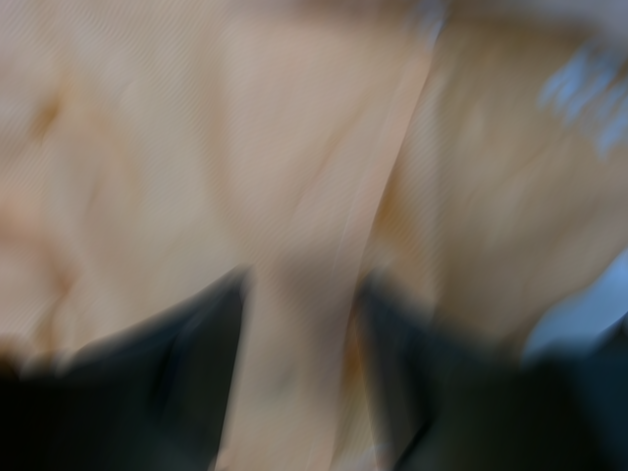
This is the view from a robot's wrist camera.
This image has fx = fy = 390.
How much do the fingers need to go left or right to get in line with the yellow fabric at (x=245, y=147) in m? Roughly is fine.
0.03 m left.
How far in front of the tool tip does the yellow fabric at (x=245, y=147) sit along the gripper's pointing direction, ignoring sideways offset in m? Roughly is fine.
0.07 m.
